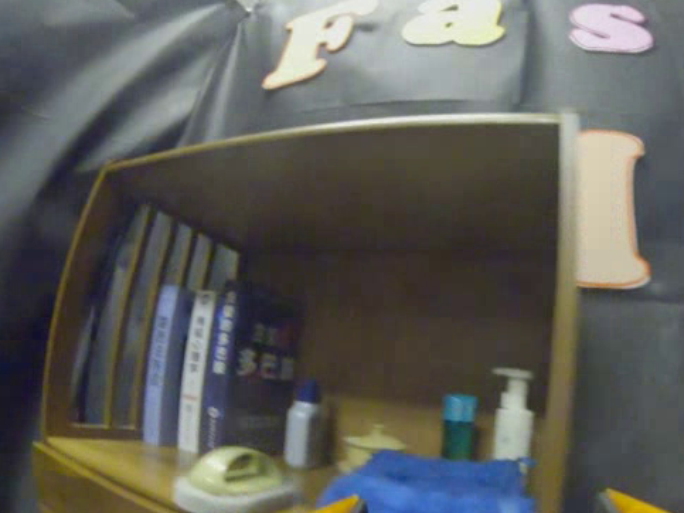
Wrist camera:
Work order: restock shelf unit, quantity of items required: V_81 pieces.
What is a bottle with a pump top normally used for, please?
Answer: Dispensing liquid, such as soap or lotion
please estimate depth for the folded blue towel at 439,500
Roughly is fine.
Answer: 30 cm
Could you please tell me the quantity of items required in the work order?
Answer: V_81 pieces
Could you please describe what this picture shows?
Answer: A wooden shelf unit holds books, bottles, a blue cloth and other small items in front of a dark backdrop decorated with colourful letters.
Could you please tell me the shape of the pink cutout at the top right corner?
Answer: The letter S
